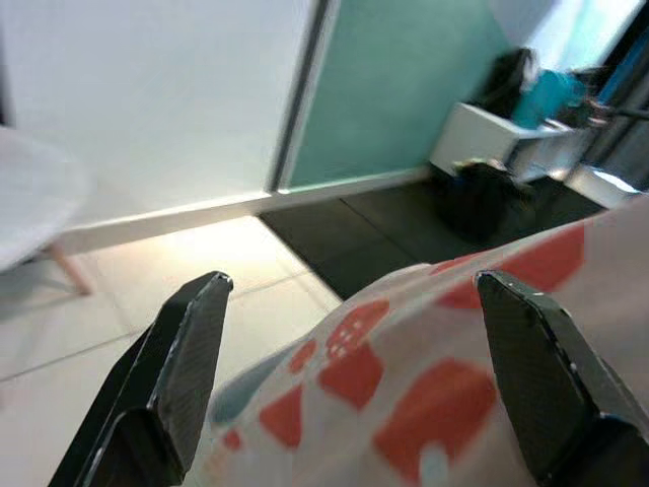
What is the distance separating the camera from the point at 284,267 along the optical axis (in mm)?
1293

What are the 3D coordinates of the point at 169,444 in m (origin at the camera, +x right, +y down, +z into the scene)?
(-0.027, 0.035, 0.071)

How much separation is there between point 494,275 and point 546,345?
28mm

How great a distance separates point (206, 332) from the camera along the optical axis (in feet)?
0.29

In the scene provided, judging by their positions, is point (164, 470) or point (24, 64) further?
point (24, 64)

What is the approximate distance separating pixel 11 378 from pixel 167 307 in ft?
3.28

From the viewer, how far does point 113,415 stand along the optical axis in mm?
63

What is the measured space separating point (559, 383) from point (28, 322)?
110.8cm

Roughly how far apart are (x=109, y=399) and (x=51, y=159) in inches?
38.06

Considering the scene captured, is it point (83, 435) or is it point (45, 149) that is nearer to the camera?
point (83, 435)

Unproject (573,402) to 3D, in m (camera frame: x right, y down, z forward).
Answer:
(0.041, 0.027, 0.069)

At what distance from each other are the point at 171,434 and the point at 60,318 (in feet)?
3.43

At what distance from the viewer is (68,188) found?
82.7 cm

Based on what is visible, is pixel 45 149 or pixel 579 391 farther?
pixel 45 149

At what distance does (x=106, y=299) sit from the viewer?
3.271 feet

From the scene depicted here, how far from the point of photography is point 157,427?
0.07 meters

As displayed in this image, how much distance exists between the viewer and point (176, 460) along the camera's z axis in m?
0.07

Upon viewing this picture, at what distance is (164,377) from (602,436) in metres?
0.07

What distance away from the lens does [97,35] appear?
0.86m

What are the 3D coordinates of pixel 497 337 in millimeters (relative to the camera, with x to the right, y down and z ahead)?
(40, 23, 99)

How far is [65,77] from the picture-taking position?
87.8cm
